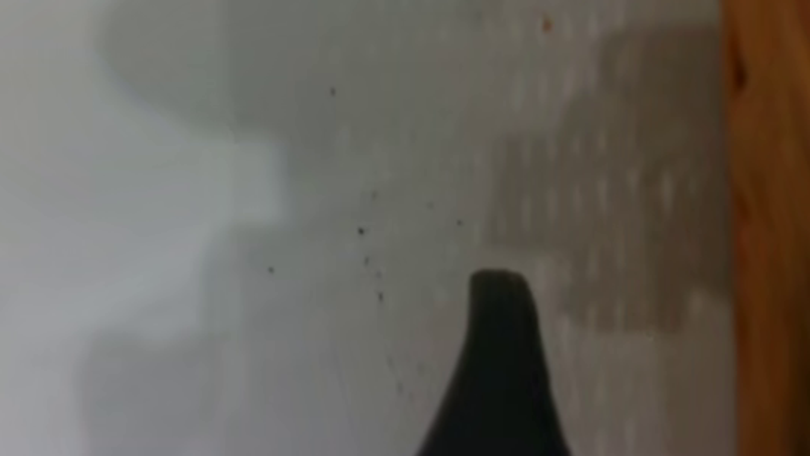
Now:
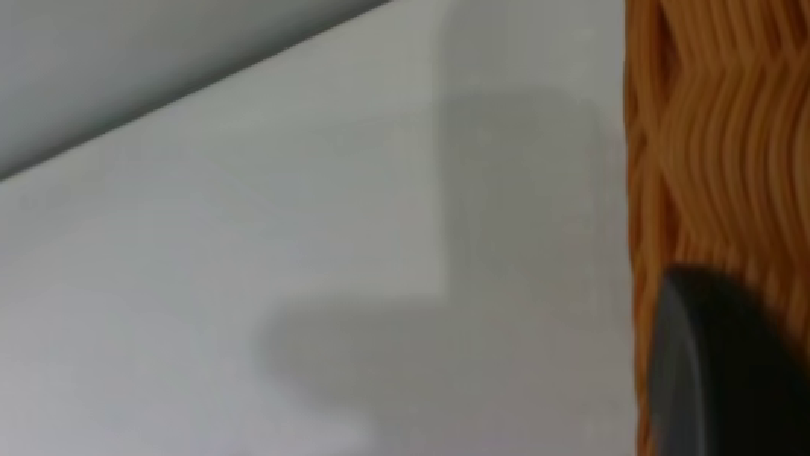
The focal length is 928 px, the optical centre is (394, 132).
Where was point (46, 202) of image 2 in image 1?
out of view
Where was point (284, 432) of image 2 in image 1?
out of view
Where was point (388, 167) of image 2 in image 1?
out of view
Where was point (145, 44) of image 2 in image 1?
out of view
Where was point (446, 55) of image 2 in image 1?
out of view
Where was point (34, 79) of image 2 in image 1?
out of view
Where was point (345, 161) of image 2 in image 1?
out of view
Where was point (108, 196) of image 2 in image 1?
out of view
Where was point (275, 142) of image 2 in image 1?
out of view
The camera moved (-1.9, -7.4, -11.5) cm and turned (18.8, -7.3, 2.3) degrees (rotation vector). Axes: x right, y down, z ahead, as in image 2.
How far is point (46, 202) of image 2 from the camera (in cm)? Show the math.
Match in image 1: out of view, so can't triangulate
Depth by eye ≈ 36.2 cm
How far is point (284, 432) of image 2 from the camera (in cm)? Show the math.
Match in image 1: out of view, so can't triangulate
Depth by eye ≈ 32.1 cm
